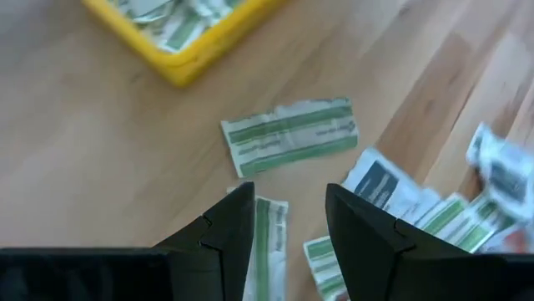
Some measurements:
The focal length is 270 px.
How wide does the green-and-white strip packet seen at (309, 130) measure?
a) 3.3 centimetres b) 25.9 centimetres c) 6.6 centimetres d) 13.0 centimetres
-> a)
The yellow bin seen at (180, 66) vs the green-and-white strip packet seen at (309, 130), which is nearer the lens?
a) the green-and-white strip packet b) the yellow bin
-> b)
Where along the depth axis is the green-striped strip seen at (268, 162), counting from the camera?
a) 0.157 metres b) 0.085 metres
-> a)
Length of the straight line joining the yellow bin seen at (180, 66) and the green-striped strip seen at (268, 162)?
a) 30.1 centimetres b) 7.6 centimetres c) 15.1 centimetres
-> b)
